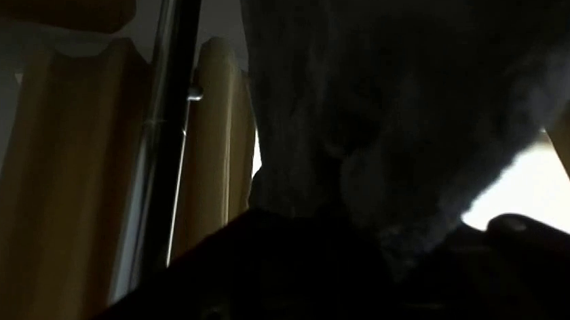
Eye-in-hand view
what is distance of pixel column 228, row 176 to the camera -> 1118 millimeters
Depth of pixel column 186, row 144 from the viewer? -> 1140 millimeters
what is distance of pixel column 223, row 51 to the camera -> 1254 millimeters
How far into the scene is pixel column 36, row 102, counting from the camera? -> 1086 millimeters
